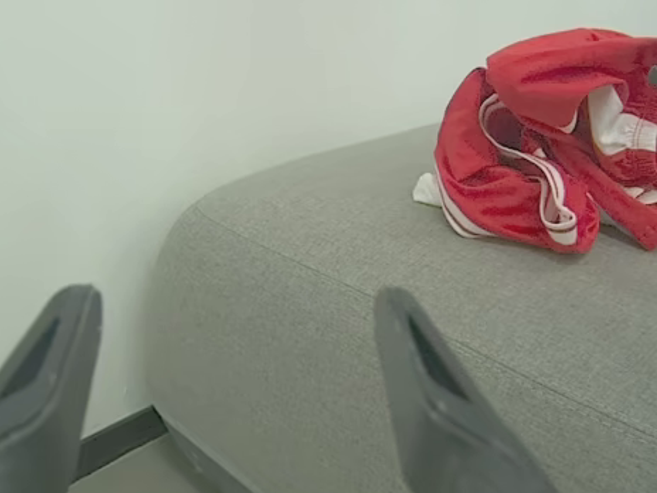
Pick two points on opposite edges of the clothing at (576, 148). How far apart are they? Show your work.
Physical size ≈ 15.2 cm
Edges: (566, 250), (589, 31)
Size in pixels = √((589 − 566)² + (250 − 31)²) = 220 px
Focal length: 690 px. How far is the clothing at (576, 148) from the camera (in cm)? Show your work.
Depth = focal length × physical size / size in pixels = 690 × 15.2 / 220 = 47.7 cm
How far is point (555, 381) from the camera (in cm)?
41.9
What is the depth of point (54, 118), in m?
0.603
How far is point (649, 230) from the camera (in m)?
0.508
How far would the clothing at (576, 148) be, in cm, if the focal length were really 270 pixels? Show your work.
Depth = focal length × physical size / size in pixels = 270 × 15.2 / 220 = 18.7 cm
